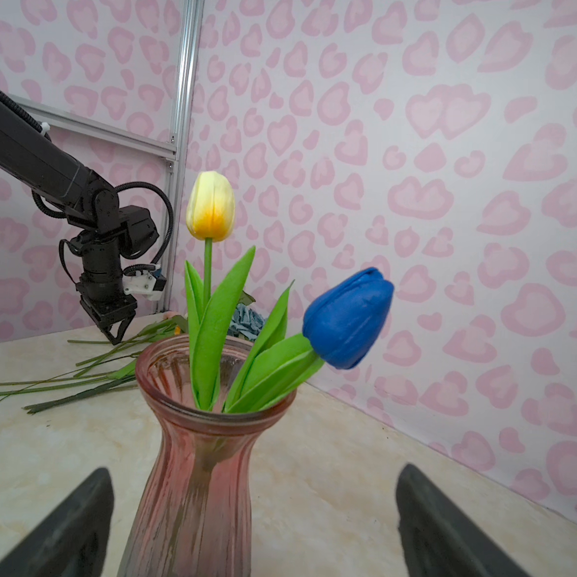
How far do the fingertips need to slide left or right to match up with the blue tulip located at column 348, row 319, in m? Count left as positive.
-0.042
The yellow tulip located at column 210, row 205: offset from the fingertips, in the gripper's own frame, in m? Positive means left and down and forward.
0.025, -0.040, 0.158
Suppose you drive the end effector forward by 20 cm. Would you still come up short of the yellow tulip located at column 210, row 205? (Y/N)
N.
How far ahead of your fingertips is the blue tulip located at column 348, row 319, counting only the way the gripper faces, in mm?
60
